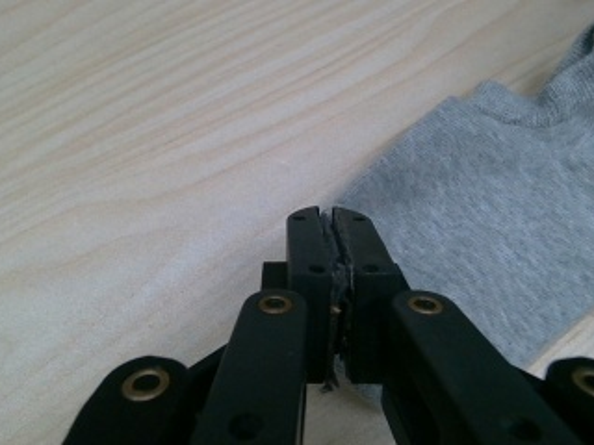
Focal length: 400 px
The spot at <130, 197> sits 14 centimetres from the camera.
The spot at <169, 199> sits 14 centimetres from the camera.
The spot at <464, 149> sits 14 centimetres from the camera.
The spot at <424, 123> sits 15 centimetres from the camera.
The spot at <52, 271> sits 12 centimetres from the camera.
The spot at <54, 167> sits 14 centimetres from the camera.
